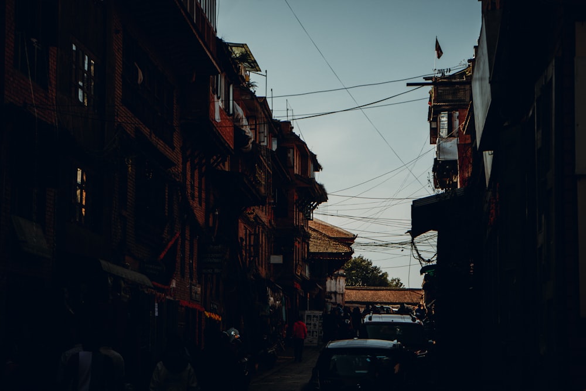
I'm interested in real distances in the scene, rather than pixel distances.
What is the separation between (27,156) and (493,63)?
881 cm

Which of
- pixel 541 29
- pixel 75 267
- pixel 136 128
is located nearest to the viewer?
pixel 541 29

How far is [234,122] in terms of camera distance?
35.0 m

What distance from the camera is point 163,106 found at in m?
27.6

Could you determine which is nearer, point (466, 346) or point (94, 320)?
point (94, 320)

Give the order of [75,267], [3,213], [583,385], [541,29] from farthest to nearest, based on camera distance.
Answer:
[75,267] → [3,213] → [541,29] → [583,385]

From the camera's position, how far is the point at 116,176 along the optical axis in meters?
22.6

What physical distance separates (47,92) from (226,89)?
17.3 m

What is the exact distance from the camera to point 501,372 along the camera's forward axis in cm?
1845

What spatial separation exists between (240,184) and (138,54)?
11224 mm

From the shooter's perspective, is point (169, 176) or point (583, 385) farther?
point (169, 176)

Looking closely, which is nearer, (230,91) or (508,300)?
(508,300)

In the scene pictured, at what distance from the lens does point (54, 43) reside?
17.5m

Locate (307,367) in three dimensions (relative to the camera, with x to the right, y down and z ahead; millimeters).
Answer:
(539, 6198, 30875)

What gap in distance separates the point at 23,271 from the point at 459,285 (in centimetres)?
1905

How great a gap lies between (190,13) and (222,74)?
761 centimetres

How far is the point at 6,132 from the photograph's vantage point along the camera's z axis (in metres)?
15.8

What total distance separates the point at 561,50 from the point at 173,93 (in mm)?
19699

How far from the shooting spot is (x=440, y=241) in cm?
3812

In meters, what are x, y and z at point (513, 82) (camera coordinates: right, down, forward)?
(3.63, -1.86, 14.10)

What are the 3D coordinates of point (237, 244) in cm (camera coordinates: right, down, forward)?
(-239, 213, 3694)

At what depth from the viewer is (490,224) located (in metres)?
23.2

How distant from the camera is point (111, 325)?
18.7 m
